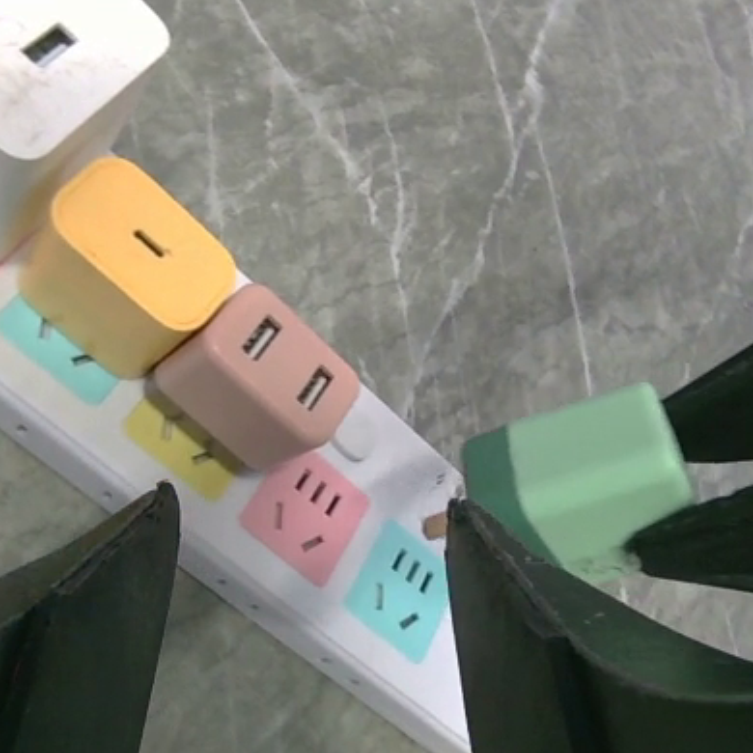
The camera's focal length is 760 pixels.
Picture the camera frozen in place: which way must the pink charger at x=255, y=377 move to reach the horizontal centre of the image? Right.
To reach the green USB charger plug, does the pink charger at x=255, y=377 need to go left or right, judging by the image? Right.
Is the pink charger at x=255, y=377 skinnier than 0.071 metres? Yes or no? Yes.
